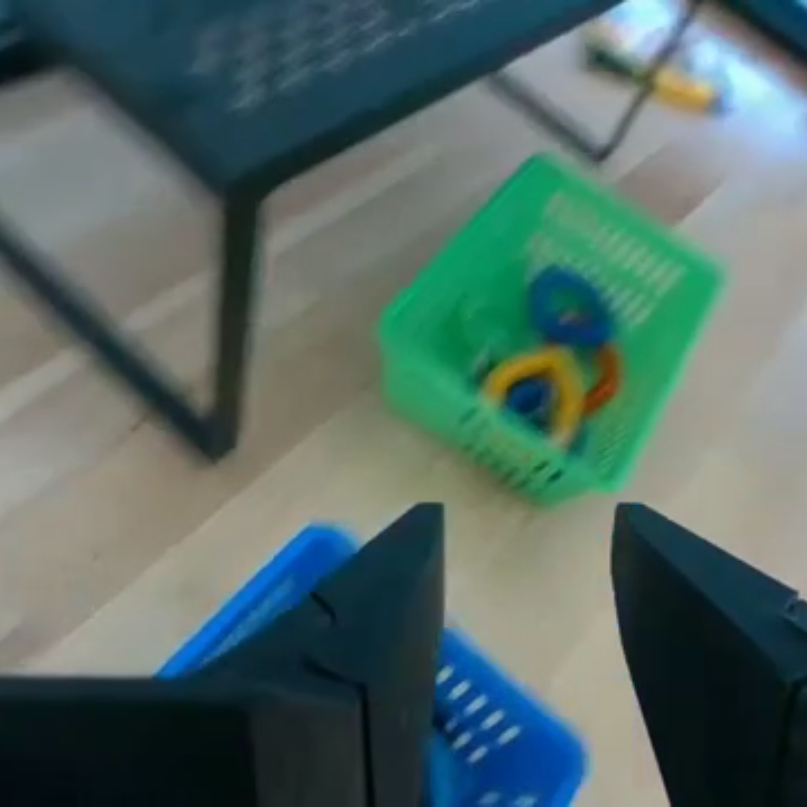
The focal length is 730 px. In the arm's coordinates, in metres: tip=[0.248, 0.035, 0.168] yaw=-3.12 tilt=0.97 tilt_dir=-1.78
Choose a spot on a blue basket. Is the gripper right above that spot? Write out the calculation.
Blue basket: at (509, 761)
Spot straight below the gripper: (327, 733)
Gap right in the picture ≈ 0.056 m
Gap up in the picture ≈ -0.010 m
Picture right, in the arm's axes = (cos(yaw), sin(yaw)) = (cos(-3.12), sin(-3.12)) = (-1.000, -0.022)
Picture up, in the arm's axes = (-sin(yaw), cos(yaw)) = (0.022, -1.000)
Move = gap right · picture right + gap up · picture up = 0.056 · (-1.000, -0.022) + (-0.010) · (0.022, -1.000) = (-0.056, 0.009) m
Goal = tip + move = (0.248, 0.035) + (-0.056, 0.009) = (0.192, 0.044) m
Distance to move = √((-0.056)² + 0.009²) = 0.057 m
Lined up (within 0.02 m)? 0.057 ≥ 0.02, so no
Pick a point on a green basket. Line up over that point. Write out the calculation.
Green basket: at (554, 220)
Spot straight below the gripper: (327, 733)
Gap right in the picture ≈ 0.087 m
Gap up in the picture ≈ 0.244 m
Picture right, in the arm's axes = (cos(yaw), sin(yaw)) = (cos(-3.12), sin(-3.12)) = (-1.000, -0.022)
Picture up, in the arm's axes = (-sin(yaw), cos(yaw)) = (0.022, -1.000)
Move = gap right · picture right + gap up · picture up = 0.087 · (-1.000, -0.022) + 0.244 · (0.022, -1.000) = (-0.082, -0.246) m
Goal = tip + move = (0.248, 0.035) + (-0.082, -0.246) = (0.166, -0.211) m
Distance to move = √((-0.082)² + (-0.246)²) = 0.259 m
Lined up before the move (within 0.02 m)? 0.259 ≥ 0.02, so no
